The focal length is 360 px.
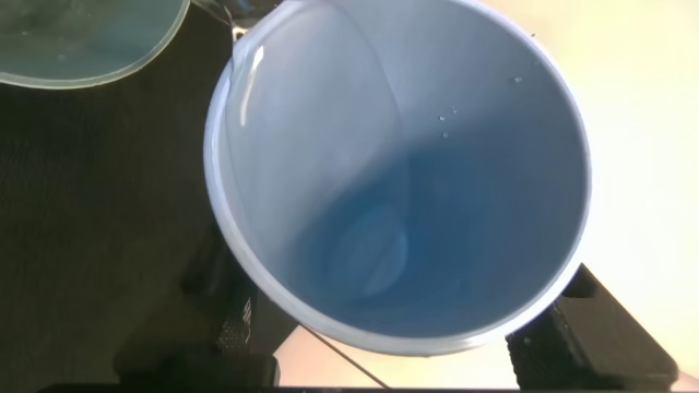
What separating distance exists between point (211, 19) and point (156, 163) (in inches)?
3.75

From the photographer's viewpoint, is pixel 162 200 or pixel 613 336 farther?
pixel 162 200

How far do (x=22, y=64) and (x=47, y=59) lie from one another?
0.013 meters

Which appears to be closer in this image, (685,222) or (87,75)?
(87,75)

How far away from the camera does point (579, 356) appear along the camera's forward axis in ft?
0.215

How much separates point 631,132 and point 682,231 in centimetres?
12.8

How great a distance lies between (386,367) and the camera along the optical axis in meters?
0.399

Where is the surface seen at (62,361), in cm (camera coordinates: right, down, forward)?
(-18.0, 10.2, 22.2)

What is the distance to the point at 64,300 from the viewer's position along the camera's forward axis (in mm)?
209

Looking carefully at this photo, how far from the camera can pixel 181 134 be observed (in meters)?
0.228

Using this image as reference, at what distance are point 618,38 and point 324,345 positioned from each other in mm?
523

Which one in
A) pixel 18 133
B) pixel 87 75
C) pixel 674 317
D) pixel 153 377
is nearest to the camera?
pixel 153 377

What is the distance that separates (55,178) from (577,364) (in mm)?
229

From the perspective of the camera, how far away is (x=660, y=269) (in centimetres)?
40.7

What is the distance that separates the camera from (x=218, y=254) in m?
0.084

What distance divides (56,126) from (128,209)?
63 mm

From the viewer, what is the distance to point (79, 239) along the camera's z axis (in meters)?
0.202

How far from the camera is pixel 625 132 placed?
419 millimetres

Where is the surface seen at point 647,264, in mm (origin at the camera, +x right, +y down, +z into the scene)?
(350, 75, 409)

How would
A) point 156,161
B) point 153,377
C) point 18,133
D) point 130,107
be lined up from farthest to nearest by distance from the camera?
point 156,161 > point 130,107 > point 18,133 > point 153,377

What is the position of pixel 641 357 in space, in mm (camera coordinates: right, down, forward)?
(54, 29, 65)

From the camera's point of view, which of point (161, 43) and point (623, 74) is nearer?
point (161, 43)

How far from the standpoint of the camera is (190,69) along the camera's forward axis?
0.216m
